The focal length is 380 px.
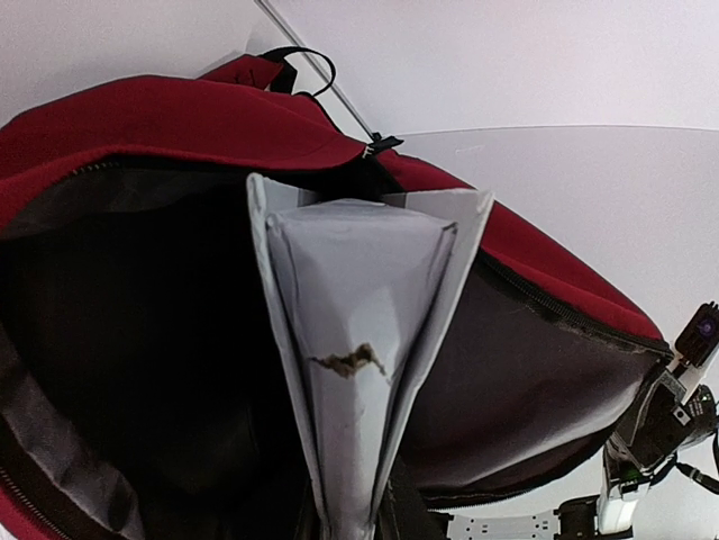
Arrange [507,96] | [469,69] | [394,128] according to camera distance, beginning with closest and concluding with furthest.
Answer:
[469,69]
[507,96]
[394,128]

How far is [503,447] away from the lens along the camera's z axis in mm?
211

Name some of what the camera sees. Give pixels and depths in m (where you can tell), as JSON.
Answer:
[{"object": "student bag", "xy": [170, 125], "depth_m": 0.144}, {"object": "grey book", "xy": [360, 339]}]

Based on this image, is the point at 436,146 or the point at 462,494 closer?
the point at 462,494

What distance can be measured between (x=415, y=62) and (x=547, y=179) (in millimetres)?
395

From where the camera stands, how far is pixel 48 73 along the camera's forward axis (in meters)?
0.135

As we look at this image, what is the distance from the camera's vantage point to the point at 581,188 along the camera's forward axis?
69.8 centimetres

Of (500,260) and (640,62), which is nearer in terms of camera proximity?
(500,260)

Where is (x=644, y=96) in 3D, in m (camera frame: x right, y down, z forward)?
(0.552, -0.312, 0.523)

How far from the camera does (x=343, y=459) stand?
0.065 metres

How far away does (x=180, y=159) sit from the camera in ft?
0.465

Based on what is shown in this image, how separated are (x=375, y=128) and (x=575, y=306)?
684mm

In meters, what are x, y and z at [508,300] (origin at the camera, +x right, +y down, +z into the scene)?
(0.085, 0.020, 0.193)

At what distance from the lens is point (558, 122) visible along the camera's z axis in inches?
27.34

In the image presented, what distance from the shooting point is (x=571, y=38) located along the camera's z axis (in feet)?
1.360

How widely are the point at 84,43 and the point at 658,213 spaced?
94.6cm

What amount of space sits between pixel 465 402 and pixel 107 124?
23.5 cm

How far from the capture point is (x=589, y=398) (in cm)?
20.2
